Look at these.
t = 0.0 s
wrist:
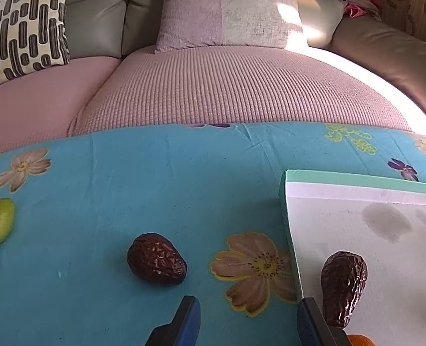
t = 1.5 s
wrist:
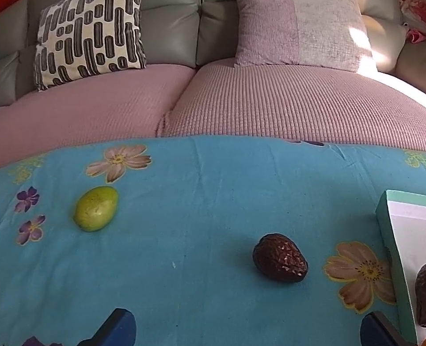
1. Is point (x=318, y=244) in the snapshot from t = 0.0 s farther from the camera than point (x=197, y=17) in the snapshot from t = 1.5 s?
no
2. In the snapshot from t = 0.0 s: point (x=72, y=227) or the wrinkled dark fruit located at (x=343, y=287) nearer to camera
the wrinkled dark fruit located at (x=343, y=287)
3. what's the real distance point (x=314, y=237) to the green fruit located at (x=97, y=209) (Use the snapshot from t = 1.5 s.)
20.7 centimetres
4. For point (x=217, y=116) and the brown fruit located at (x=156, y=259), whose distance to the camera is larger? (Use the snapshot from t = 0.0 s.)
point (x=217, y=116)
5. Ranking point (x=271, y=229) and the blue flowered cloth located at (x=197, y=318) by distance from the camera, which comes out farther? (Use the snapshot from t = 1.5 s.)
point (x=271, y=229)
